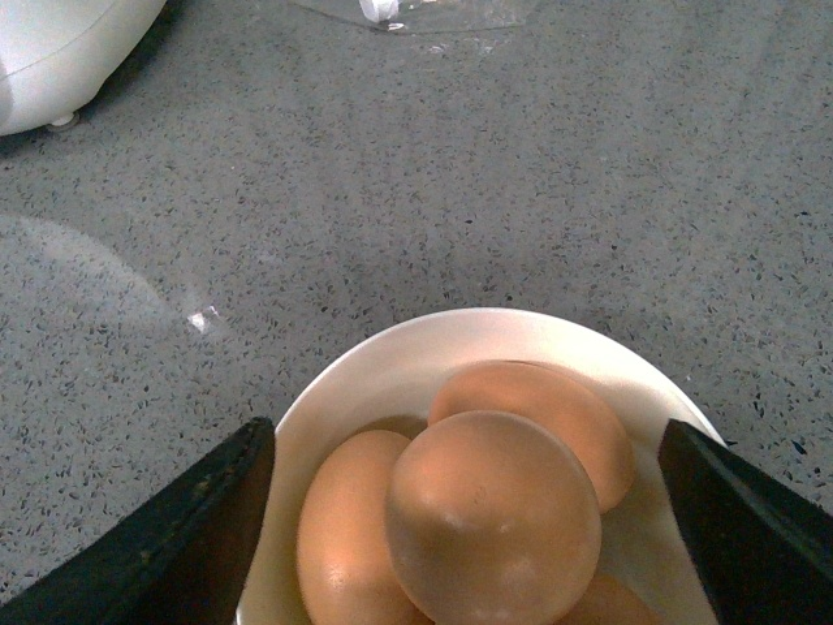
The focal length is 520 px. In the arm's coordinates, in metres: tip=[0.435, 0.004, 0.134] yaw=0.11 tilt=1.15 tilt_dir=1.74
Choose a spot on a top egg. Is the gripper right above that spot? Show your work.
Top egg: pixel (495, 513)
Going straight down, the gripper lands at: (458, 435)
Error right in the picture: about 0.006 m
Error up in the picture: about -0.017 m
Picture right, in the arm's axes = (cos(yaw), sin(yaw)) = (cos(0.11), sin(0.11)) = (0.994, 0.110)
Picture up, in the arm's axes = (-sin(yaw), cos(yaw)) = (-0.110, 0.994)
Move = error right * picture right + error up * picture up = 0.006 * (0.994, 0.110) + (-0.017) * (-0.110, 0.994) = (0.008, -0.016) m
Goal = tip + move = (0.435, 0.004) + (0.008, -0.016) = (0.443, -0.012) m
Distance to move = sqrt(0.008^2 + (-0.016)^2) = 0.018 m
Lined up (within 0.02 m)? 0.018 < 0.02, so yes
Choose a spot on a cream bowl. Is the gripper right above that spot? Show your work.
Cream bowl: pixel (378, 378)
Going straight down, the gripper lands at: (458, 435)
Error right in the picture: about -0.023 m
Error up in the picture: about 0.030 m
Picture right, in the arm's axes = (cos(yaw), sin(yaw)) = (cos(0.11), sin(0.11)) = (0.994, 0.110)
Picture up, in the arm's axes = (-sin(yaw), cos(yaw)) = (-0.110, 0.994)
Move = error right * picture right + error up * picture up = -0.023 * (0.994, 0.110) + 0.030 * (-0.110, 0.994) = (-0.026, 0.027) m
Goal = tip + move = (0.435, 0.004) + (-0.026, 0.027) = (0.409, 0.031) m
Distance to move = sqrt((-0.026)^2 + 0.027^2) = 0.037 m
Lined up (within 0.02 m)? 0.037 >= 0.02, so no
